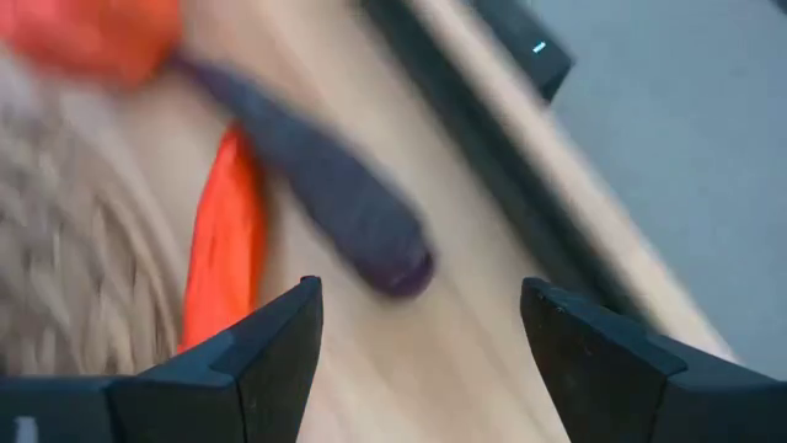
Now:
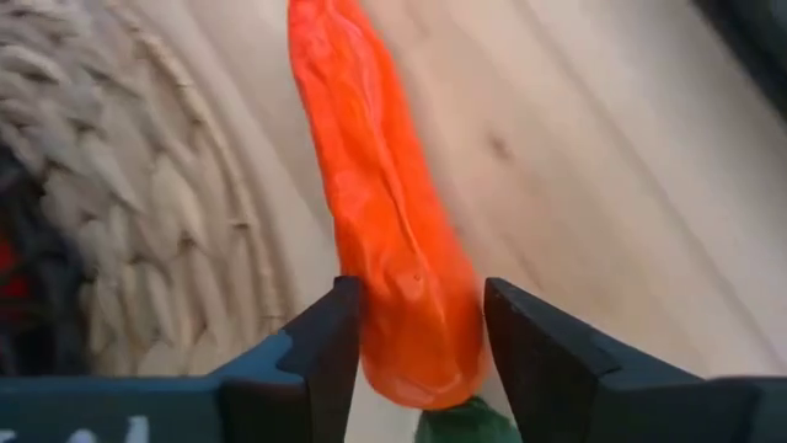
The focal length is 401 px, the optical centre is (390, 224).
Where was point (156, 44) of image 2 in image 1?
[117, 193]
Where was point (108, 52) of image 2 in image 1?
[75, 197]
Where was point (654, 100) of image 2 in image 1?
[475, 261]
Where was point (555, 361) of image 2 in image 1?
on the gripper
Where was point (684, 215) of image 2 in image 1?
[497, 342]
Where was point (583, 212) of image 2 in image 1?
[431, 338]
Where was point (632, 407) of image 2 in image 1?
on the gripper
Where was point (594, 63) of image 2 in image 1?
[437, 233]
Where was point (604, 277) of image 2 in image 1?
[446, 387]
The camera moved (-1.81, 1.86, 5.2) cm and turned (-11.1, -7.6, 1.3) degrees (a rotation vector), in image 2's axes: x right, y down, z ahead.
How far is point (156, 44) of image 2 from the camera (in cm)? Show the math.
Match in image 1: (117, 193)
Lens distortion: small
Without the rotation = (117, 193) rotated by (11.1, 7.6, -1.3) degrees = (180, 124)
Parallax in y = 124 - 44 = 80 px
Pixels from centre = 124 - 224 = -100 px
Depth = (focal length * move down - pixels from centre * move ahead) / parallax = (401 * 1.86 - (-100) * 5.2) / 80 = (745.86 - (-520)) / 80 = 1265.86 / 80 = 15.8 cm
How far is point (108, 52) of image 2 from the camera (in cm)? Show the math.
Match in image 1: (75, 197)
Lens distortion: small
Without the rotation = (75, 197) rotated by (11.1, 7.6, -1.3) degrees = (145, 129)
Parallax in y = 129 - 52 = 77 px
Pixels from centre = 129 - 224 = -95 px
Depth = (focal length * move down - pixels from centre * move ahead) / parallax = (401 * 1.86 - (-95) * 5.2) / 77 = (745.86 - (-494)) / 77 = 1239.86 / 77 = 16.1 cm
